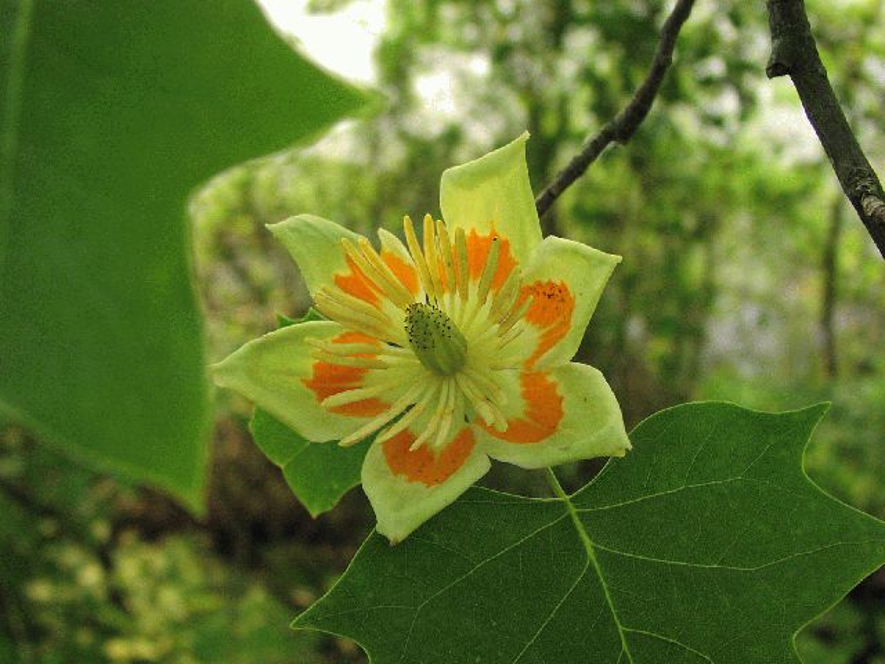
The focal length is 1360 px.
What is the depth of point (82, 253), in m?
0.16
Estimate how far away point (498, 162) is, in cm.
25.5
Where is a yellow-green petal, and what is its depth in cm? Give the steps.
Pixel: (559, 419)
Edges: (481, 436), (620, 407)
Size in the image = √((620 - 481)² + (436 - 407)²) = 142 px
Real size ≈ 2.6 cm
Depth = focal length × real size / size in the image = 1360 × 2.6 / 142 = 24.9 cm
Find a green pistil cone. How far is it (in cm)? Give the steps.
Pixel: (436, 339)
Edges: (411, 305), (457, 371)
Size in the image = √((457 - 411)² + (371 - 305)²) = 80 px
Real size ≈ 1.6 cm
Depth = focal length × real size / size in the image = 1360 × 1.6 / 80 = 27.2 cm
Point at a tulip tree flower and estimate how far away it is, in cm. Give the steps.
Pixel: (443, 346)
Edges: (219, 383), (600, 292)
Size in the image = √((600 - 219)² + (383 - 292)²) = 392 px
Real size ≈ 7.4 cm
Depth = focal length × real size / size in the image = 1360 × 7.4 / 392 = 25.7 cm
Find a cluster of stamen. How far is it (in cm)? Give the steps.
Pixel: (426, 336)
Edges: (412, 447), (440, 223)
Size in the image = √((440 - 412)² + (447 - 223)²) = 226 px
Real size ≈ 4.4 cm
Depth = focal length × real size / size in the image = 1360 × 4.4 / 226 = 26.5 cm
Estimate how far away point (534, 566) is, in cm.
24.3
